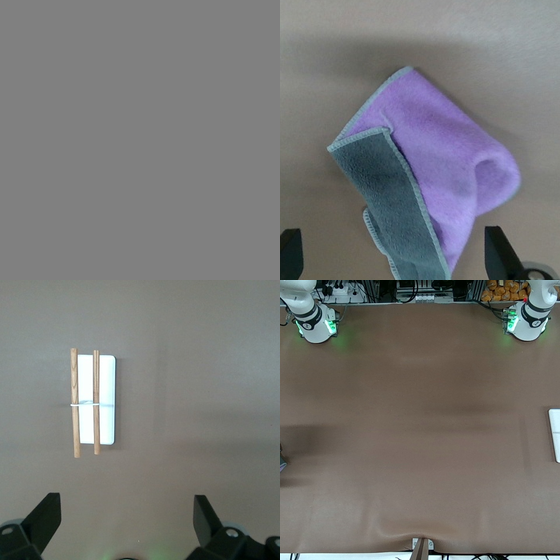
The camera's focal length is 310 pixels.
Is the target, the towel at x=425, y=193, left or right of where the fingers are? Use a full sentence.
With the gripper as reference, the towel at x=425, y=193 sits to the right.
what is distance of the towel at x=425, y=193 to the camera
I need it in inches. Use a full sentence.
Along the camera's viewing axis, the towel at x=425, y=193 is 9.9 inches out.
